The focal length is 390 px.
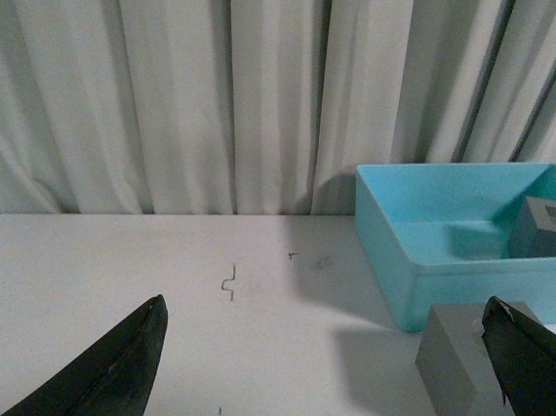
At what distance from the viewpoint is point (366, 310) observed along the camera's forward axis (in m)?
0.456

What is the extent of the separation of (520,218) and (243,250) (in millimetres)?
382

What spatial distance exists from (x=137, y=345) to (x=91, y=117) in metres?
0.535

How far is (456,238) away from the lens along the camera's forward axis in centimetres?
58.6

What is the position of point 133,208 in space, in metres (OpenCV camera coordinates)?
(-0.234, 0.002, 0.630)

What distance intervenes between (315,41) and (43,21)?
332mm

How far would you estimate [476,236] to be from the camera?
59.2 centimetres

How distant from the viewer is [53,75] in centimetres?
50.8

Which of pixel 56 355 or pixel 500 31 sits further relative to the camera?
pixel 500 31

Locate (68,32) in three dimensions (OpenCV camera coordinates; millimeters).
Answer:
(-257, -215, 482)

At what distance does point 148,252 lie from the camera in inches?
21.58

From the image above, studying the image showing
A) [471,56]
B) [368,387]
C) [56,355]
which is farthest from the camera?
[471,56]

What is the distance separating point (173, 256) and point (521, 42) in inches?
21.37

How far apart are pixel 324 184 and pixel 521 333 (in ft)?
1.720

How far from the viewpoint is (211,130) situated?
0.556m

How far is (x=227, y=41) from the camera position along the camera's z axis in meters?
0.504

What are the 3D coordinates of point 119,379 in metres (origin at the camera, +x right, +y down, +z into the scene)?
(-0.031, 0.034, 0.075)

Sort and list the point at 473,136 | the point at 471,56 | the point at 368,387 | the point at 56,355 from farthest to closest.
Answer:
the point at 473,136
the point at 471,56
the point at 56,355
the point at 368,387

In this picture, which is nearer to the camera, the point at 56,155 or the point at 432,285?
the point at 432,285

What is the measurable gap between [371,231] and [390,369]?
6.97 inches

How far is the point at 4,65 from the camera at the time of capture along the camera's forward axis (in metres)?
0.519

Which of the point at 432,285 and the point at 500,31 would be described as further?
the point at 500,31

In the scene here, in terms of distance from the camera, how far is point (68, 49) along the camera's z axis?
49.2 centimetres
